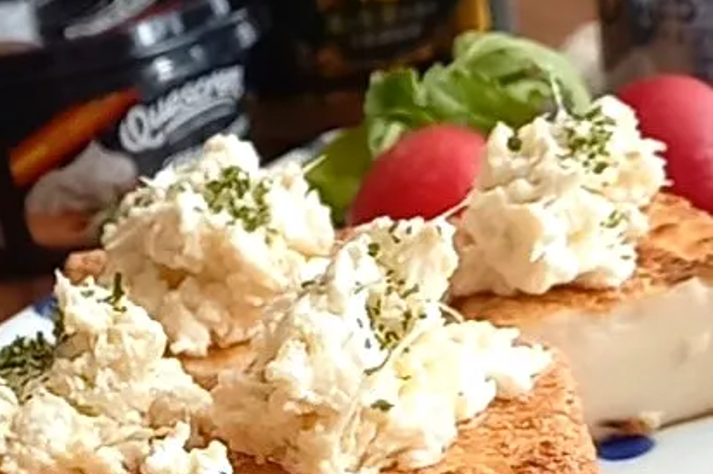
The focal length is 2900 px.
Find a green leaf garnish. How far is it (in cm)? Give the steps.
Pixel: (450, 96)
Edges: (308, 170), (566, 54)
Apparent span = √((566 - 308)² + (170 - 54)²) = 283 px
Actual span ≈ 3.7 cm
Depth = focal length × actual span / apparent span = 2900 × 3.7 / 283 = 37.9 cm
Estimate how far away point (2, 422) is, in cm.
29.6
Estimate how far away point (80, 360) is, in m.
0.303
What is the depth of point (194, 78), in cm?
38.9
